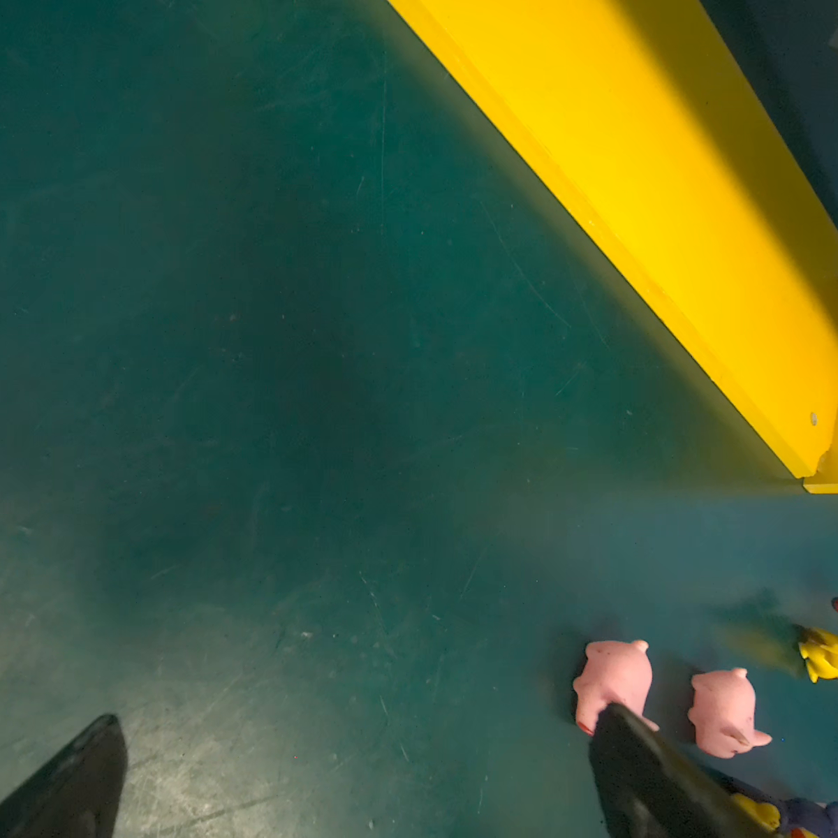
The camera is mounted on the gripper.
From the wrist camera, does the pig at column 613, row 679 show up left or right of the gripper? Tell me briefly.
Going by the photo, right.
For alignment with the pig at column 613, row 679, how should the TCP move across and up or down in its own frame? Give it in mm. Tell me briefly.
You'd move 124mm right and 104mm down.
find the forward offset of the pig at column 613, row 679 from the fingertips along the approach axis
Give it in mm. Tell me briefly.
That'd be 94mm.
